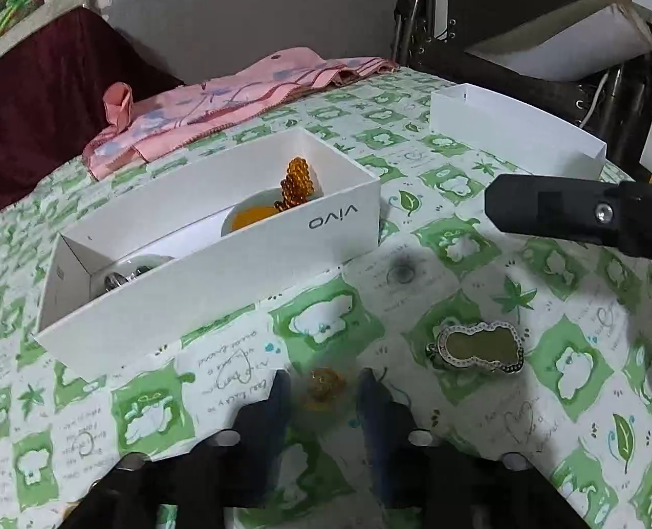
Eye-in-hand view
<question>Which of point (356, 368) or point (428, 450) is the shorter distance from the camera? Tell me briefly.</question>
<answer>Point (428, 450) sits closer.</answer>
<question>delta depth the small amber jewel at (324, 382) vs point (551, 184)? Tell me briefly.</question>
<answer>Approximately 5.1 cm.</answer>
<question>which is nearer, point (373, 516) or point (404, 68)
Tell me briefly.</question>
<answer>I'd say point (373, 516).</answer>
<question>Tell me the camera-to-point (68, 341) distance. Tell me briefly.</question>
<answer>It's roughly 10.8 cm from the lens.</answer>
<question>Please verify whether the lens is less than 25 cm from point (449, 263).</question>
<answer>yes</answer>
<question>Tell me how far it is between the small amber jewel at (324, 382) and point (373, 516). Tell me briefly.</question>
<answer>approx 5.9 cm</answer>
